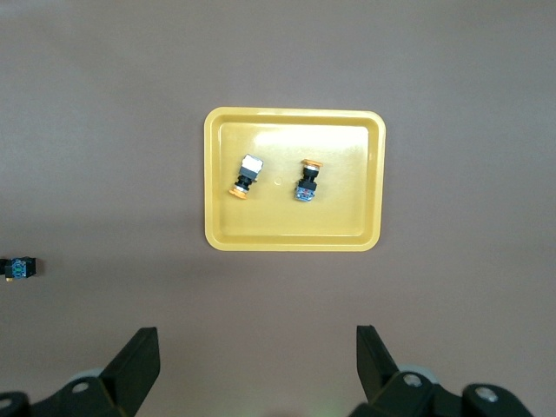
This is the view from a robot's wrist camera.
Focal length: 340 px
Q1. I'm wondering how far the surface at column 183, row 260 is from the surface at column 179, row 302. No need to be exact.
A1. 89 millimetres.

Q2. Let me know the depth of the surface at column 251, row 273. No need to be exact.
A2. 671 millimetres.

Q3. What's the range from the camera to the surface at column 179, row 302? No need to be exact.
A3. 674 millimetres.

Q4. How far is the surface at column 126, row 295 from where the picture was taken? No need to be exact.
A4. 668 millimetres.

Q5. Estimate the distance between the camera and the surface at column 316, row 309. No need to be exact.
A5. 686 millimetres.

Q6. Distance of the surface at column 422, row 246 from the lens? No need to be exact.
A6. 677 millimetres.

